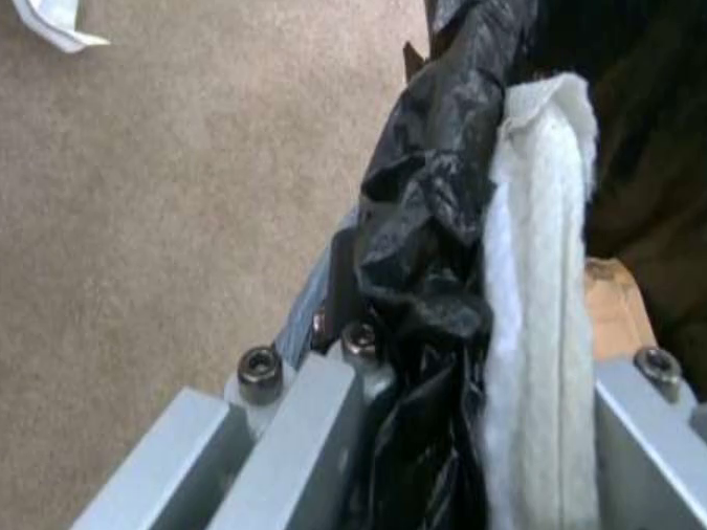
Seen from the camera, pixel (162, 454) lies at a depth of 3.1 inches.
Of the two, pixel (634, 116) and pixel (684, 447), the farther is pixel (634, 116).
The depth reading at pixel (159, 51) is 23.9 inches.
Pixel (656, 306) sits 8.4 inches from the camera.
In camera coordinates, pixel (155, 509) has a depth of 2.8 inches.
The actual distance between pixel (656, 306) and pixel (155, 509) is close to 8.3 inches.
